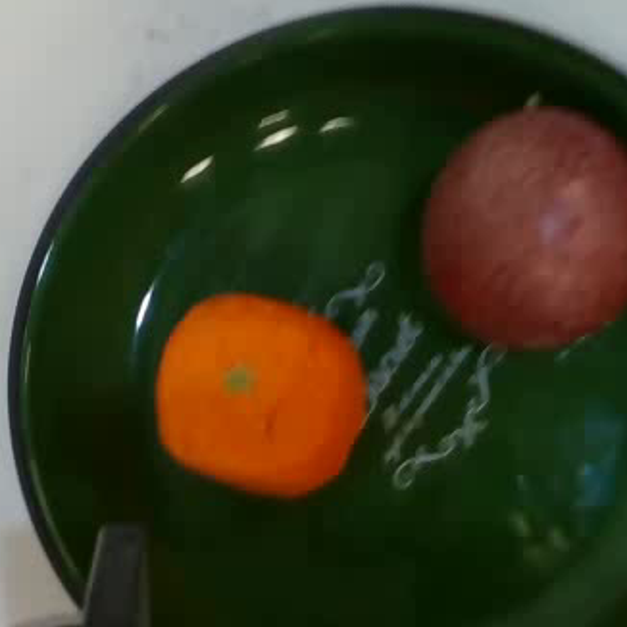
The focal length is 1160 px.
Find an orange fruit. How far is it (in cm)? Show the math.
Location: (260, 397)
Edges: (159, 371), (365, 419)
Span in pixels = sqrt((365 - 159)^2 + (419 - 371)^2) = 212 px
Actual span ≈ 6.1 cm
Depth = focal length * actual span / span in pixels = 1160 * 6.1 / 212 = 33.4 cm
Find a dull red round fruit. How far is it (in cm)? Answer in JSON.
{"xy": [535, 224], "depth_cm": 30.3}
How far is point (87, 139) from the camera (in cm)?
39.6
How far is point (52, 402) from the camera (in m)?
0.365
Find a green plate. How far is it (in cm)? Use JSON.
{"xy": [87, 466], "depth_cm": 36.8}
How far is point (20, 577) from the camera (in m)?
0.387
